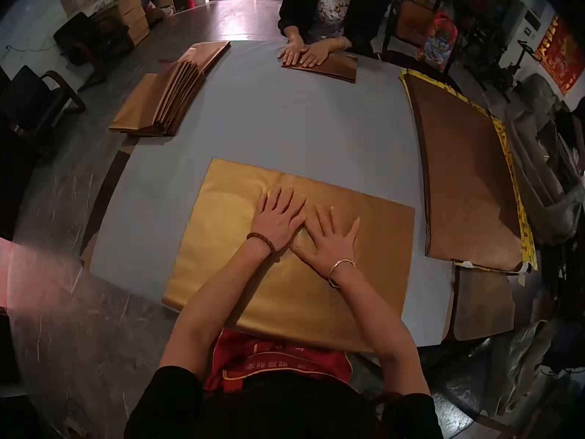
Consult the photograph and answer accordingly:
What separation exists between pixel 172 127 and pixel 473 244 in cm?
86.1

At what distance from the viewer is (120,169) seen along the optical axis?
0.48 metres

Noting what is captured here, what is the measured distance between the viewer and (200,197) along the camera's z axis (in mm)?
465

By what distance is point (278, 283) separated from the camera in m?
0.43

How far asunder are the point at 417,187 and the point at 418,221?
0.304ft

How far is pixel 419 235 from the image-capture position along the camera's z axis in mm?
475

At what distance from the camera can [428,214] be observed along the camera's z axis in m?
0.49

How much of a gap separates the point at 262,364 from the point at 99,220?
541 mm

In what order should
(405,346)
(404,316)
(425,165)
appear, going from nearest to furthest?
(405,346)
(404,316)
(425,165)

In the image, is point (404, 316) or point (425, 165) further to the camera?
point (425, 165)

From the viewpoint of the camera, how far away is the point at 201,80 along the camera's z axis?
0.56 metres

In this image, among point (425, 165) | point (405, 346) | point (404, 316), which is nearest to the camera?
point (405, 346)

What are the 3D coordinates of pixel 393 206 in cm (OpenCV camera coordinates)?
(24.2, -3.1, 49.9)

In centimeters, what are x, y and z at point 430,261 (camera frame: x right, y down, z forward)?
(33.0, 9.9, 45.5)

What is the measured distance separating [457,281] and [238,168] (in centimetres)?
61.5

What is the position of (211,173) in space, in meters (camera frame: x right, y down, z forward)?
(-0.187, -0.107, 0.488)

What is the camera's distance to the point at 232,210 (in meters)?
0.46

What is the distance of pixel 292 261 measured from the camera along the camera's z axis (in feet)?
1.46

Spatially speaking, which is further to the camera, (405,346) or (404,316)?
(404,316)

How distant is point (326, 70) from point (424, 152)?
40.5cm

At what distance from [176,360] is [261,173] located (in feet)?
1.32

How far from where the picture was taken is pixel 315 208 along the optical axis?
47.7 centimetres
